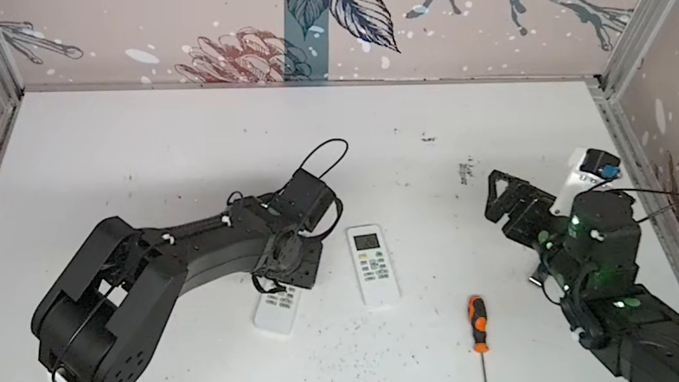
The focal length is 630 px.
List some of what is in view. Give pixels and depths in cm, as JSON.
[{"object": "orange black screwdriver", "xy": [477, 311], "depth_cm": 91.3}, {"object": "white remote control", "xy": [378, 283], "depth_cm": 94.9}]
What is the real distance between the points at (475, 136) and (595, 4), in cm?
32.2
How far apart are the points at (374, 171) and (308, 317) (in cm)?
29.5
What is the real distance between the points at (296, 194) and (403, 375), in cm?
31.3
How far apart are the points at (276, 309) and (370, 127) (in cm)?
41.1
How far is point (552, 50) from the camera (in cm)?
122.7
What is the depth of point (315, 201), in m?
0.804
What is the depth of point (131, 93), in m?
1.249
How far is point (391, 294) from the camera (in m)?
0.942
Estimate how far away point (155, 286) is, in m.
0.517
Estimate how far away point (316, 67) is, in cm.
125.7
